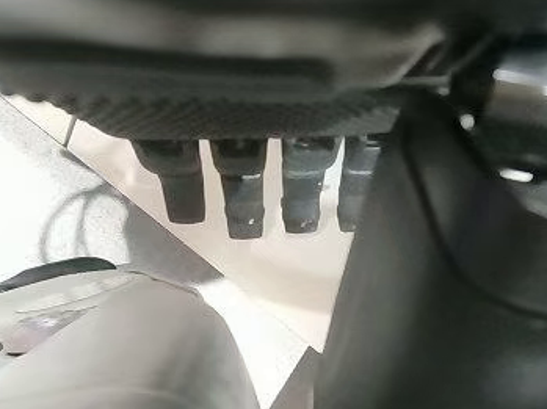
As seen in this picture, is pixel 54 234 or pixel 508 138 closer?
pixel 508 138

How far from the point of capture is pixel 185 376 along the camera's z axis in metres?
0.095

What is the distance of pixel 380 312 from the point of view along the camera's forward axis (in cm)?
5.3

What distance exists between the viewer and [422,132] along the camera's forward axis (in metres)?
0.051

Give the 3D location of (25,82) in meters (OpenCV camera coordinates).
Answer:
(-0.033, -0.016, 0.068)

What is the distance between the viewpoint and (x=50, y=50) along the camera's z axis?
60 millimetres

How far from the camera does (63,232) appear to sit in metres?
0.623

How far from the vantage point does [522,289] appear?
0.043m

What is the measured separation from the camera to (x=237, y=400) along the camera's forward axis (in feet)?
0.310

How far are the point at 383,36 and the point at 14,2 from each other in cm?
3.9

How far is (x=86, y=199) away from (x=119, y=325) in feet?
1.868

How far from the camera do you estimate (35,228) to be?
2.004 ft

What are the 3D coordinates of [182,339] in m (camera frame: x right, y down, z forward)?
(-0.021, 0.031, 0.107)

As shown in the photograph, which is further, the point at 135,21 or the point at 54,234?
the point at 54,234

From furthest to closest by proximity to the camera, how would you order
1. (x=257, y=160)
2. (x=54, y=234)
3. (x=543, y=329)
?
(x=54, y=234) → (x=257, y=160) → (x=543, y=329)

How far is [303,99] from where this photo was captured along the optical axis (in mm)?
70

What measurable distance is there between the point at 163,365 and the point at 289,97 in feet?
0.202

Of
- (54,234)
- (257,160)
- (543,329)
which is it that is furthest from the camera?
(54,234)

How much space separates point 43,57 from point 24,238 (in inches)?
24.23

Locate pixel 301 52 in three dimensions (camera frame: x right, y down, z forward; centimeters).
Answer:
(0.3, -1.7, 5.7)

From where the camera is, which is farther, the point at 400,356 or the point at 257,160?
the point at 257,160

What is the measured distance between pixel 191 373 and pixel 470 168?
7.3cm
